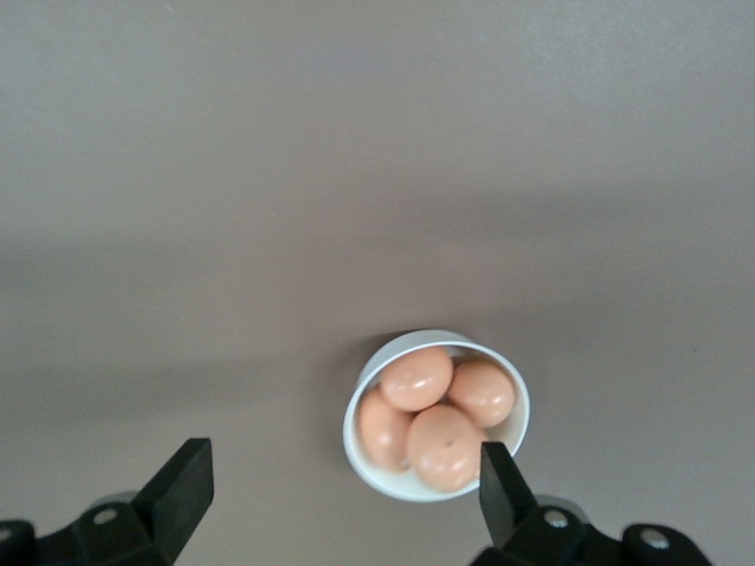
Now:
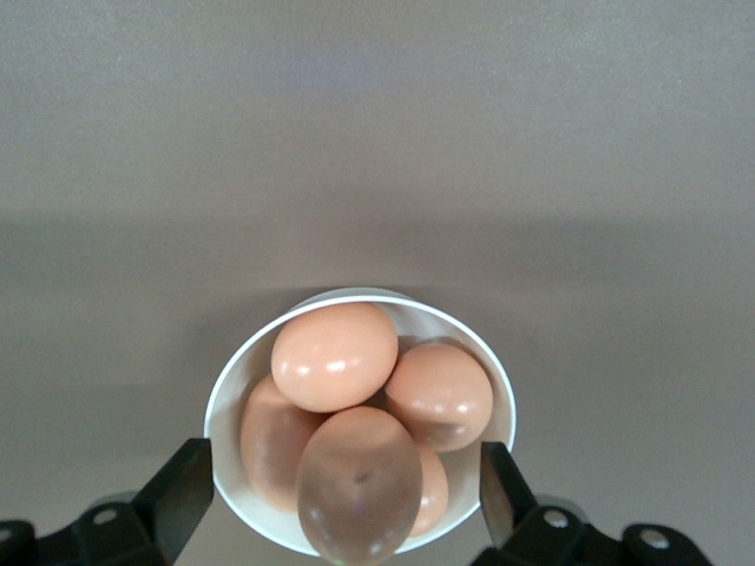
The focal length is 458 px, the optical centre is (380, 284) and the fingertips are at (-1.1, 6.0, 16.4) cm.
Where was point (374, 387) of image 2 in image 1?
[442, 393]
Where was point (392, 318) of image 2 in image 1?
[445, 349]
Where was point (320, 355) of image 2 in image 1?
[410, 379]
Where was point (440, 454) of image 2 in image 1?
[486, 429]
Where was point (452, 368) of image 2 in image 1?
[487, 377]
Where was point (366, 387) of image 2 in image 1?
[437, 393]
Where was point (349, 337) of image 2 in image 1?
[425, 367]
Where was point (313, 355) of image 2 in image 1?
[406, 380]
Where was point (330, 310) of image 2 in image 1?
[413, 354]
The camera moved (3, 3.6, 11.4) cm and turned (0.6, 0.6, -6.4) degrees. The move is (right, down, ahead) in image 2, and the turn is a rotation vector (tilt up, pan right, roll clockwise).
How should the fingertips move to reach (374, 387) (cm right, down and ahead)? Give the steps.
In image 1: (442, 393)
Lens distortion: small
With the camera's turn undone = (442, 393) rotated by (-0.6, -0.6, 6.4) degrees = (424, 404)
Shift in x = 424 − 374 = 50 px
Pixels from centre = 424 − 380 = 44 px
Depth = (focal length × move right − pixels from centre × move ahead) / shift = (458 × 3 − 44 × 11.4) / 50 = (1374 − 501.6) / 50 = 872.4 / 50 = 17.4 cm
Right of the camera = (x − centre x) × depth / focal length = (374 − 380) × 17.4 / 458 = -0.2 cm
Down from the camera = (y − centre y) × depth / focal length = (387 − 284) × 17.4 / 458 = 3.9 cm
Offset = (right, down, depth) − fingertips = (-0.2, 3.9, 17.4) − (-1.1, 6.0, 16.4) = (0.9, -2.1, 1.0) cm
Would closing now pinch that exact spot? no
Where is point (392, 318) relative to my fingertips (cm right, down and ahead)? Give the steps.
In image 1: (445, 349)
Lens distortion: small
With the camera's turn undone = (445, 349) rotated by (-0.6, -0.6, 6.4) degrees = (432, 360)
Shift in y = 360 − 318 = 42 px
Pixels from centre = 360 − 284 = 76 px
Depth = (focal length × move down − pixels from centre × move ahead) / shift = (458 × 3.6 − 76 × 11.4) / 42 = (1648.8 − 866.4) / 42 = 782.4 / 42 = 18.6 cm
Right of the camera = (x − centre x) × depth / focal length = (392 − 380) × 18.6 / 458 = 0.5 cm
Down from the camera = (y − centre y) × depth / focal length = (318 − 284) × 18.6 / 458 = 1.4 cm
Offset = (right, down, depth) − fingertips = (0.5, 1.4, 18.6) − (-1.1, 6.0, 16.4) = (1.6, -4.6, 2.2) cm
Would closing now pinch that exact spot? no
